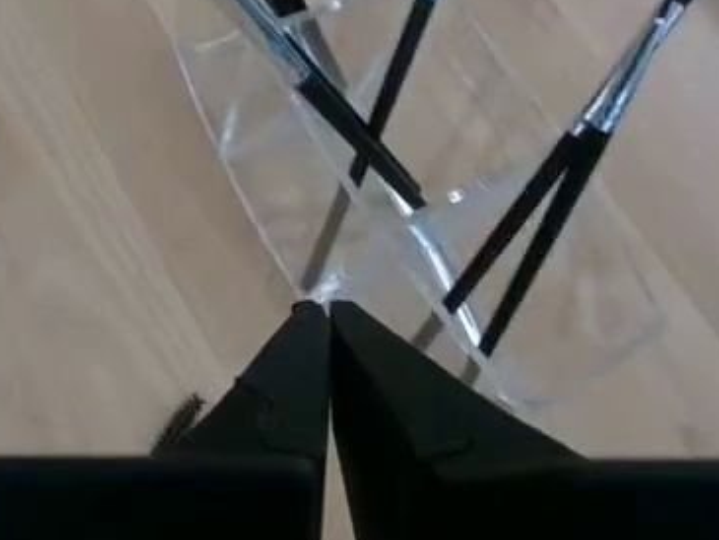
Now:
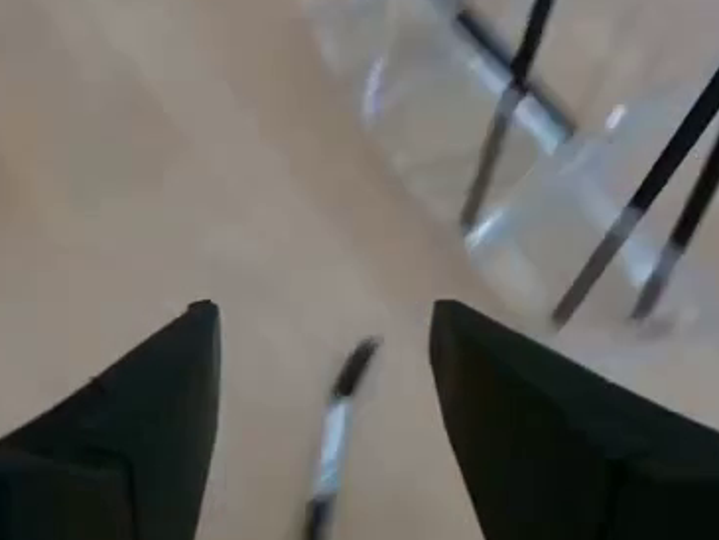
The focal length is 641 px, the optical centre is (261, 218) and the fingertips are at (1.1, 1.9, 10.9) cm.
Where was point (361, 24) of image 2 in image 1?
[217, 70]
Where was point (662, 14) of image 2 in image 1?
[510, 94]
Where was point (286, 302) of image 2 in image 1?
[113, 346]
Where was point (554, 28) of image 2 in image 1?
[407, 97]
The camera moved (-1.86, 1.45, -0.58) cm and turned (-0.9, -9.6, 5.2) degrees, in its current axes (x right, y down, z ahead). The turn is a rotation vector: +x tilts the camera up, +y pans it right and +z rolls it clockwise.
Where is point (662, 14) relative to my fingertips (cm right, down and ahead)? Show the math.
Same point in image 1: (510, 94)
Lens distortion: small, but the shift is too small to rely on once the turn is undone
Depth by eye ≈ 27.8 cm
Right of the camera ≈ 17.6 cm
Down from the camera ≈ -8.9 cm
From the fingertips = (right, down, depth) − fingertips = (17.6, -8.9, 27.8) − (1.1, 1.9, 10.9) = (16.5, -10.8, 16.9) cm
Between the fingers? no
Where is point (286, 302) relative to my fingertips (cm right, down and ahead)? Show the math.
Same point in image 1: (113, 346)
Lens distortion: small
Without the rotation = (113, 346) rotated by (0.9, 9.6, -5.2) degrees = (234, 341)
Shift in x = 234 − 286 = -52 px
Pixels from centre = 234 − 261 = -27 px
Depth = (focal length × move right − pixels from centre × move ahead) ÷ shift = (641 × (-1.86) − (-27) × (-0.58)) ÷ (-52) = (-1192.26 − 15.66) ÷ (-52) = -1207.92 ÷ (-52) = 23.2 cm
Right of the camera = (x − centre x) × depth ÷ focal length = (286 − 261) × 23.2 ÷ 641 = 0.9 cm
Down from the camera = (y − centre y) × depth ÷ focal length = (302 − 218) × 23.2 ÷ 641 = 3.0 cm
From the fingertips = (right, down, depth) − fingertips = (0.9, 3.0, 23.2) − (1.1, 1.9, 10.9) = (-0.2, 1.1, 12.3) cm
Between the fingers? no
